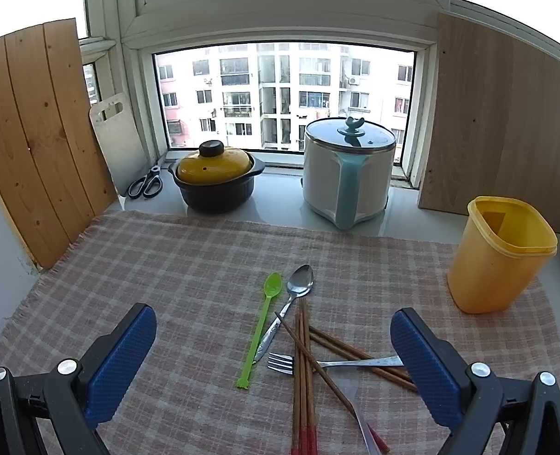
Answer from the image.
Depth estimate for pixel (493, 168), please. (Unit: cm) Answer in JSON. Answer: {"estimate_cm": 46.6}
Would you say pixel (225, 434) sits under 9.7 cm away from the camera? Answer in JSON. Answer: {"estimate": false}
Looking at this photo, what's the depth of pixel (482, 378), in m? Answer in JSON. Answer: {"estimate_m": 0.059}
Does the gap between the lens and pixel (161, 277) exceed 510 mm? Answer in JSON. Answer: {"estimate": false}
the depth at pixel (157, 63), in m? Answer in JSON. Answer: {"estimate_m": 0.601}
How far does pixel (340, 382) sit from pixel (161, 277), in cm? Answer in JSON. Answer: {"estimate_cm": 29.9}
